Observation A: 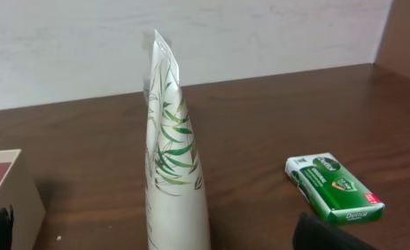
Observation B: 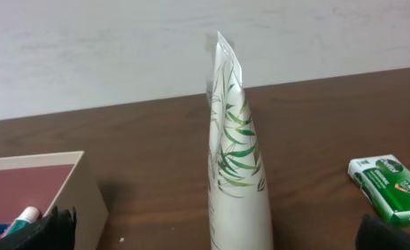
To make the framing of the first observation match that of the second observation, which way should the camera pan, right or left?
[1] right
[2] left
2
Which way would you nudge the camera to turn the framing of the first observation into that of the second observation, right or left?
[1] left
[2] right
1
